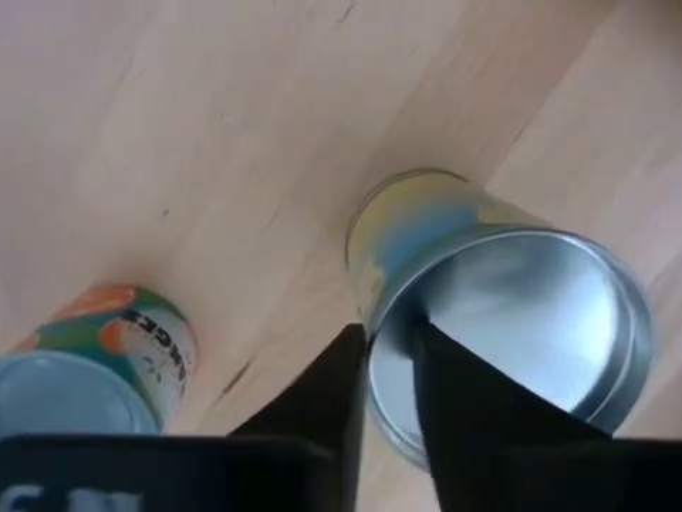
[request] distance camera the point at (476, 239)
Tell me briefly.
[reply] 0.095 m, roughly.
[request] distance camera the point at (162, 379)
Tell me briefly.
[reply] 0.162 m, roughly.
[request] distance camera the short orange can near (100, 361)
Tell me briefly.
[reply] 0.143 m, roughly.
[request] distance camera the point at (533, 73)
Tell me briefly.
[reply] 0.173 m, roughly.
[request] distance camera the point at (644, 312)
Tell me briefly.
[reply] 0.103 m, roughly.
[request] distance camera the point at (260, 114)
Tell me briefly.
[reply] 0.173 m, roughly.
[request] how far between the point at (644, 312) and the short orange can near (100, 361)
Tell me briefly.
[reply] Looks like 0.151 m.
